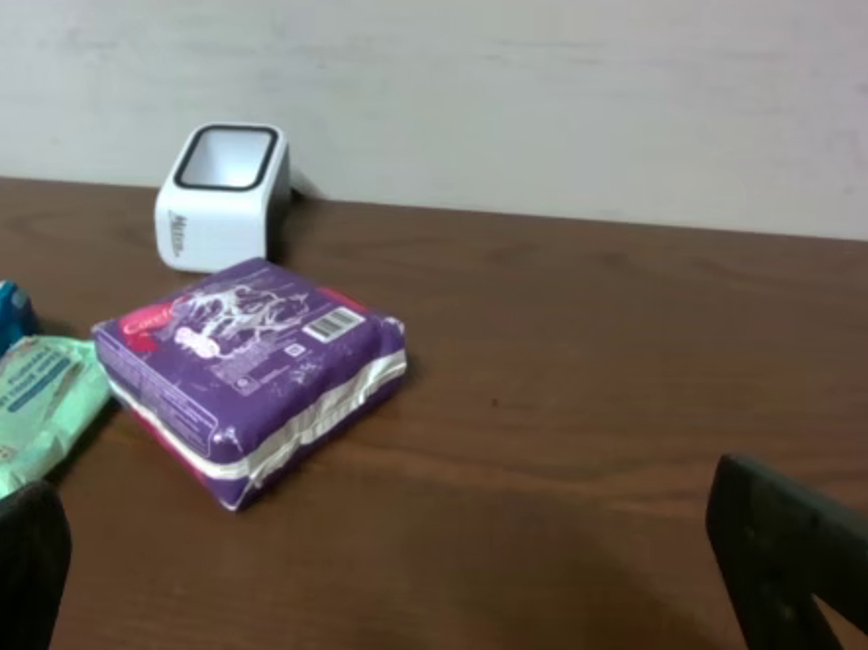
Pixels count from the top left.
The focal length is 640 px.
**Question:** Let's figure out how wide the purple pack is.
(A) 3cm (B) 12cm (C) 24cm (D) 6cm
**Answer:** (B) 12cm

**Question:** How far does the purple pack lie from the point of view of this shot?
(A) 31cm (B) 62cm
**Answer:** (A) 31cm

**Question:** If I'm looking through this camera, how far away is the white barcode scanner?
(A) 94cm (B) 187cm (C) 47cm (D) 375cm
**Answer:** (C) 47cm

